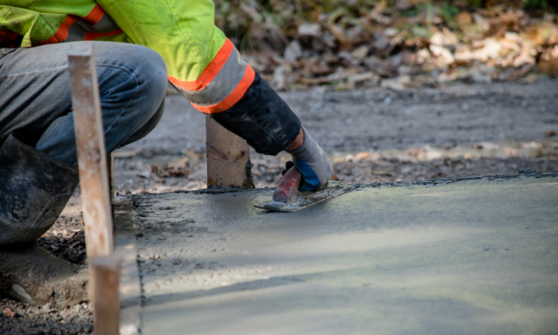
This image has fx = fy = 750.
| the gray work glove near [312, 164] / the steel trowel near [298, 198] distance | 0.09 metres |
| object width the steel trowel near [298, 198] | 0.10 metres |
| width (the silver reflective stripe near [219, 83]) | 0.05 metres |
